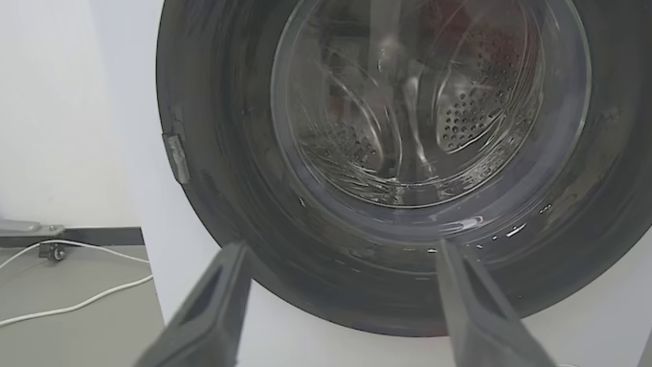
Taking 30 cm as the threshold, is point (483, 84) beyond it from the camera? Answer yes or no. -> yes
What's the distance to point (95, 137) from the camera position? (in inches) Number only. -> 44.0
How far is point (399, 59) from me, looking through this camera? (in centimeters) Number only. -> 47.0
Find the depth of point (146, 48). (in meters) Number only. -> 0.448
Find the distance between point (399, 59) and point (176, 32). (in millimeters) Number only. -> 205
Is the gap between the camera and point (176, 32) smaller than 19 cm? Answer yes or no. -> no
